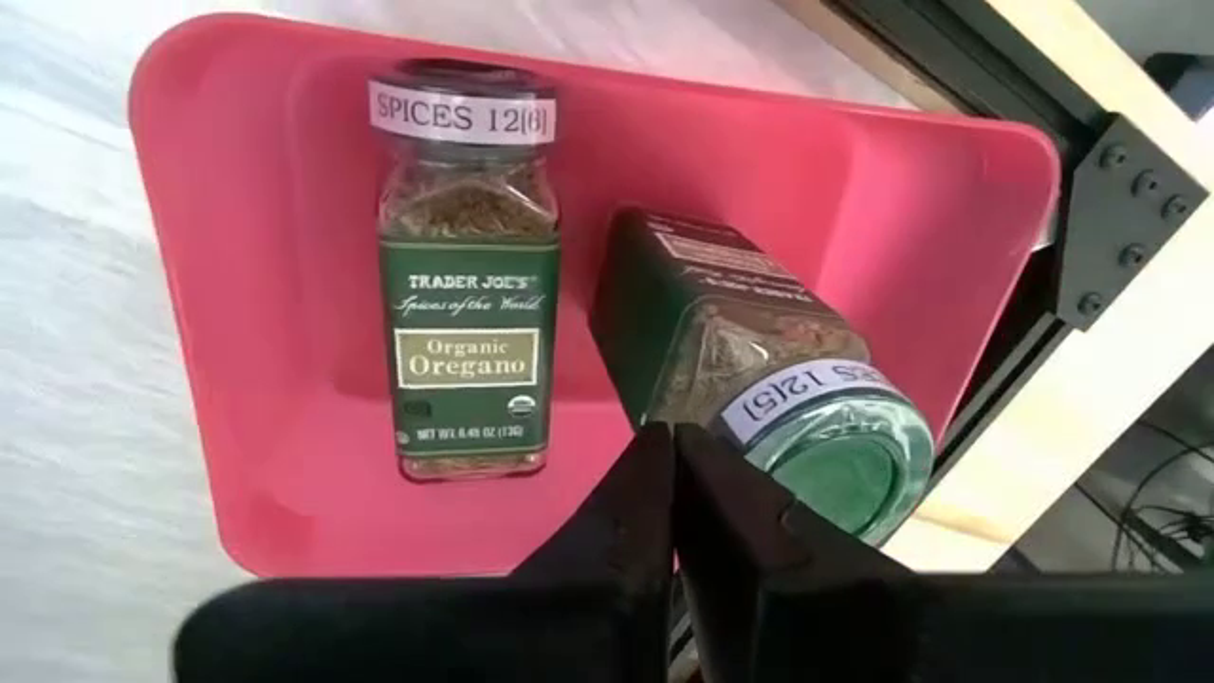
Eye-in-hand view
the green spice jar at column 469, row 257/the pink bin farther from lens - The pink bin.
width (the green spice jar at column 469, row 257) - 40 mm.
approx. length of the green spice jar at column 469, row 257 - 107 mm.
